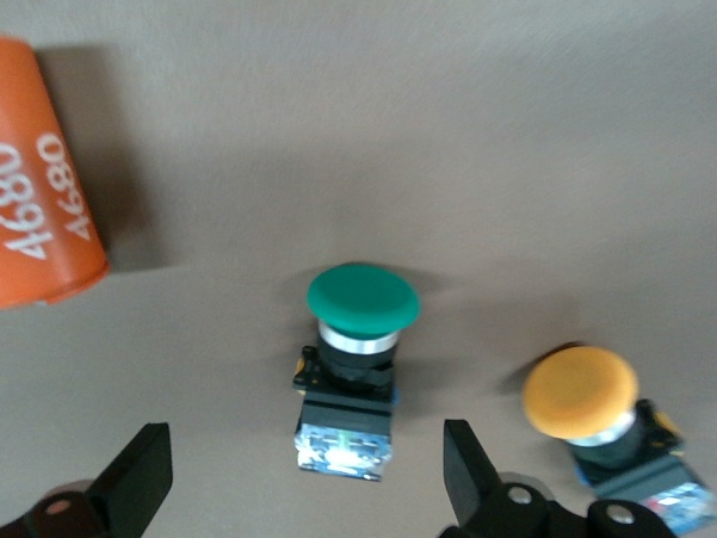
1. In the gripper's frame, what's the up/down move from the current aim to the yellow-orange button at (586, 401) (centimetres)?
1.2cm up.
2. How far do I need to slide sideways to line up with the yellow-orange button at (586, 401) (centimetres)?
9.7cm to the right.
3. What distance separates the yellow-orange button at (586, 401) from the camera (centimetres)?
16.0cm.
